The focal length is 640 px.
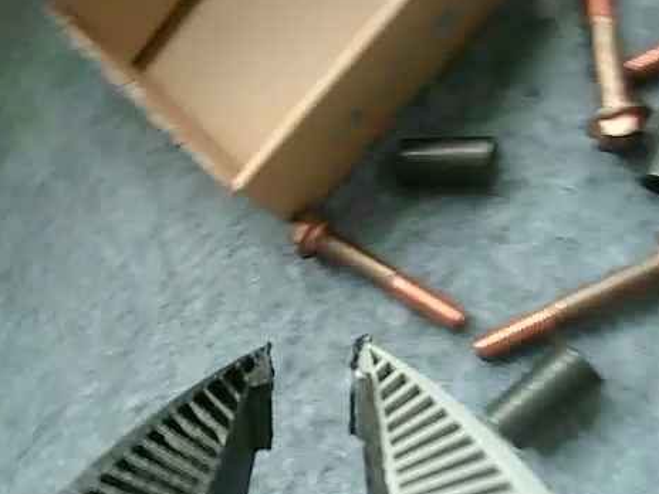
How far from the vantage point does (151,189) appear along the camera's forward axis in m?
0.30

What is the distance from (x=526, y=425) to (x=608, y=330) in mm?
42

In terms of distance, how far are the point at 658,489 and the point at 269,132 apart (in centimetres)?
19.2

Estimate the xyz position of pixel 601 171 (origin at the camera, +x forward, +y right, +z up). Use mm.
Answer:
(222, 92, 26)

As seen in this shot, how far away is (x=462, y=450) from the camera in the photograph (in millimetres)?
95

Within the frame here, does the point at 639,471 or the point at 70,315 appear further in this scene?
the point at 70,315

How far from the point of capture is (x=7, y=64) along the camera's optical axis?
1.180ft

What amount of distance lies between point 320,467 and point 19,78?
0.885 ft

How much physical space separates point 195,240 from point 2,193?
0.13 metres

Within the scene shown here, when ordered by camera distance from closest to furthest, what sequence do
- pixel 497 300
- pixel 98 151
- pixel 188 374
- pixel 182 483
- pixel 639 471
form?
pixel 182 483 → pixel 639 471 → pixel 497 300 → pixel 188 374 → pixel 98 151

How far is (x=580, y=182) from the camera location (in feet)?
0.73

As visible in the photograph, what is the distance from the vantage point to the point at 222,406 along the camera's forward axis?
110mm

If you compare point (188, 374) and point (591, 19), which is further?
point (188, 374)

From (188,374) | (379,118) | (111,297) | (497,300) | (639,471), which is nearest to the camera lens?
(639,471)

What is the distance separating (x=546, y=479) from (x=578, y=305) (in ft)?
0.18

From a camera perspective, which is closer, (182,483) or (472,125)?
(182,483)

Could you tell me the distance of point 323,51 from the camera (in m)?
0.28

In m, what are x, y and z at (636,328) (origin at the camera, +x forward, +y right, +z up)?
(0.207, 0.097, -0.026)

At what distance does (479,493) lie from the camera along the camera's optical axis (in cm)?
8.7

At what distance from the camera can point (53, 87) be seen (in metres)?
0.34

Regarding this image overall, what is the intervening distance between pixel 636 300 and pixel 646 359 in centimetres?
1.9

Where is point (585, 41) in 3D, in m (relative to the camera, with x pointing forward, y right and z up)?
(0.234, 0.091, 0.073)

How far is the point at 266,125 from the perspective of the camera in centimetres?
27.8
